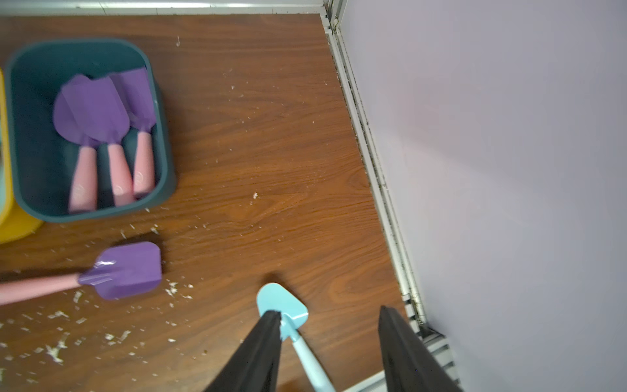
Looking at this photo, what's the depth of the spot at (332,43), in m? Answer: 0.532
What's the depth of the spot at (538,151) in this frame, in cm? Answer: 23.2
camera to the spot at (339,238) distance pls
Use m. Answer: 0.431
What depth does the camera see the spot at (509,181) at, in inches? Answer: 10.4
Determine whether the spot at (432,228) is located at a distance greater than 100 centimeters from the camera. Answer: no
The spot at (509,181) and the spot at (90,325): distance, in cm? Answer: 59.0
